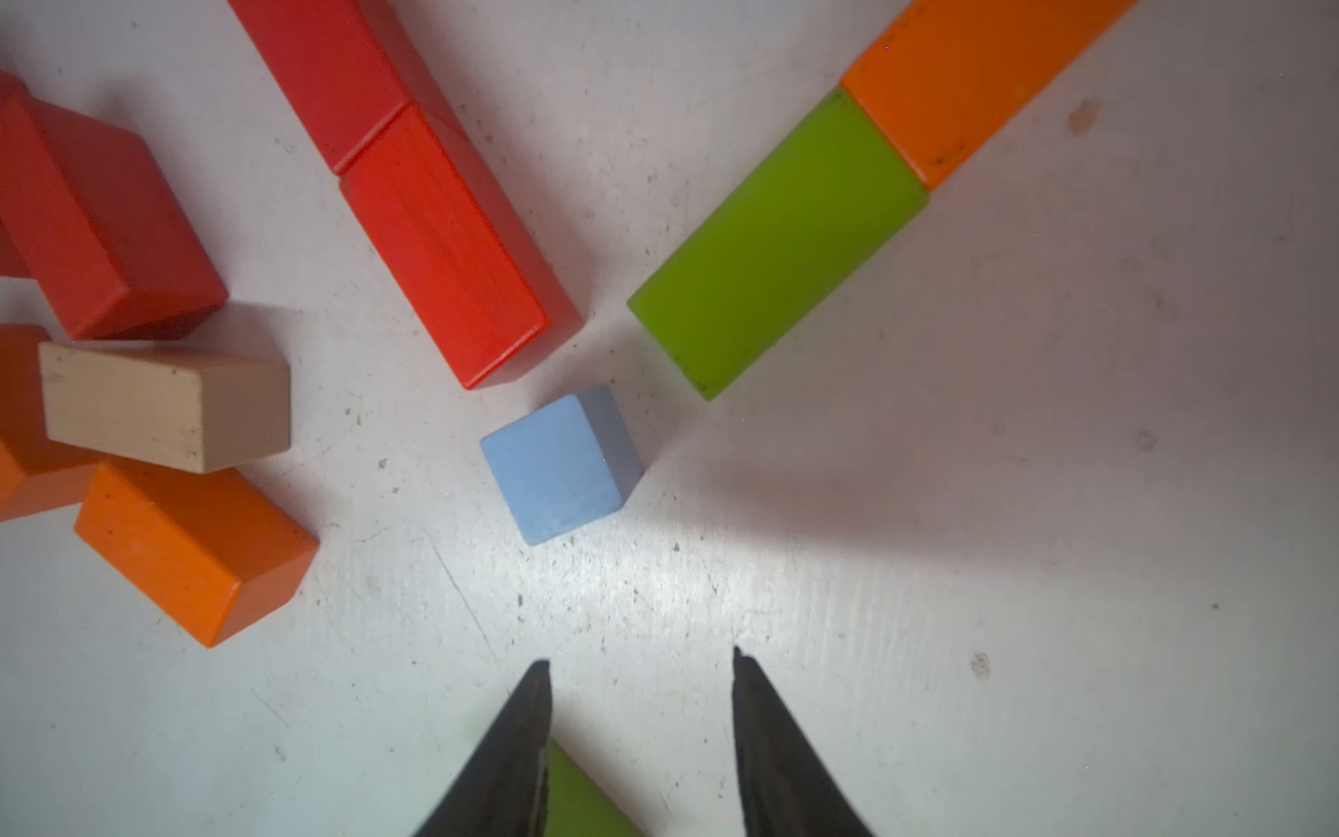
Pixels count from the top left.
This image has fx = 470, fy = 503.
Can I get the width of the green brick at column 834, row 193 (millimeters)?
31
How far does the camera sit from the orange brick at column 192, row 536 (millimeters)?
145
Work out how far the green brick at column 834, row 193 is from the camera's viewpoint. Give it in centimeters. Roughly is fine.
10
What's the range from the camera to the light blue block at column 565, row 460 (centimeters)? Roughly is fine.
12
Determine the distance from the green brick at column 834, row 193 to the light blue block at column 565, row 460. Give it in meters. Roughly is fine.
0.09
